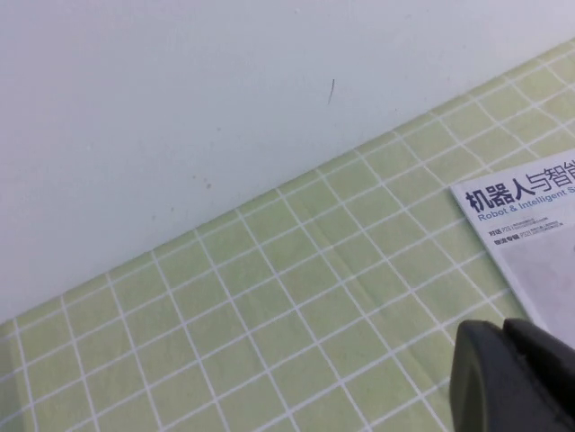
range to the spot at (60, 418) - 48.3 cm
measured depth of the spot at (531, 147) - 58.2 cm
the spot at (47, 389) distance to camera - 50.2 cm
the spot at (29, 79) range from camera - 39.5 cm
